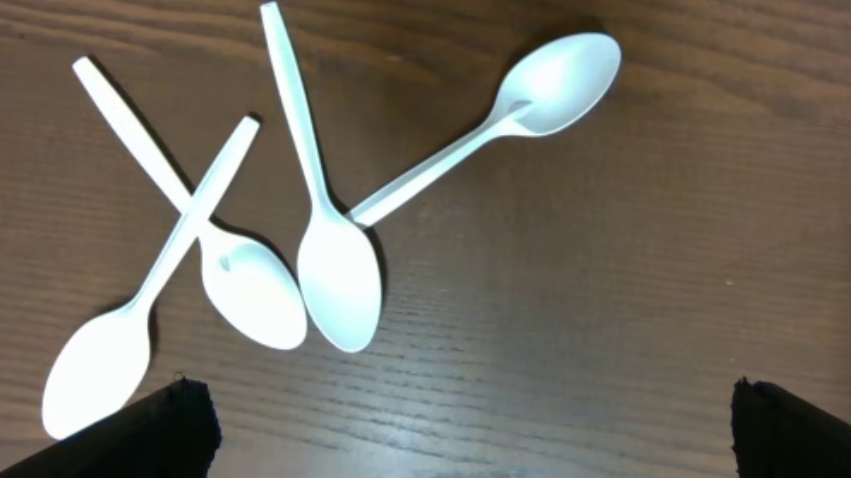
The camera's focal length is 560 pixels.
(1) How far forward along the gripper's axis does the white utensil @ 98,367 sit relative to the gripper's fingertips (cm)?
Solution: About 12.8 centimetres.
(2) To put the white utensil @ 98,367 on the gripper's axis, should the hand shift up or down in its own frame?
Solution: Down.
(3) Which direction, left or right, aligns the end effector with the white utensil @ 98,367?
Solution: Left.
